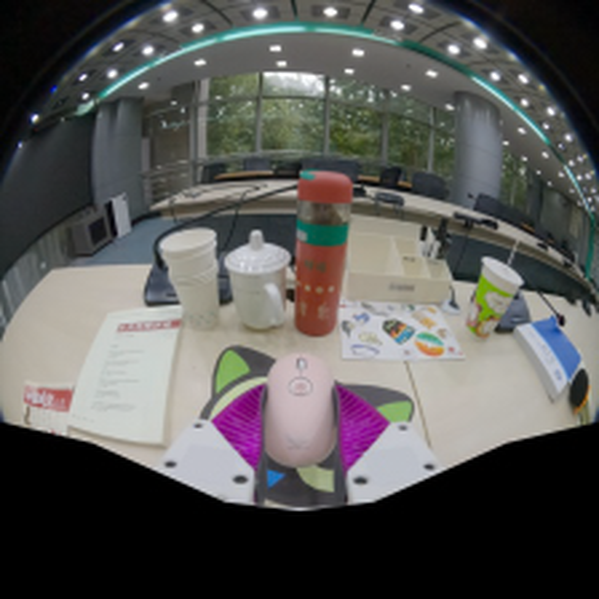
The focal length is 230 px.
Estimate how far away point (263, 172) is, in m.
2.993
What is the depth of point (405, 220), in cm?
132.4
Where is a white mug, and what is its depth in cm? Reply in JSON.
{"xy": [258, 282], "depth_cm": 28.5}
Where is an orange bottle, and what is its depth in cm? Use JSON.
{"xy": [322, 252], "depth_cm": 26.9}
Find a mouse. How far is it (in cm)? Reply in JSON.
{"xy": [300, 415], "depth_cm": 12.8}
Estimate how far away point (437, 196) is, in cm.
239.6
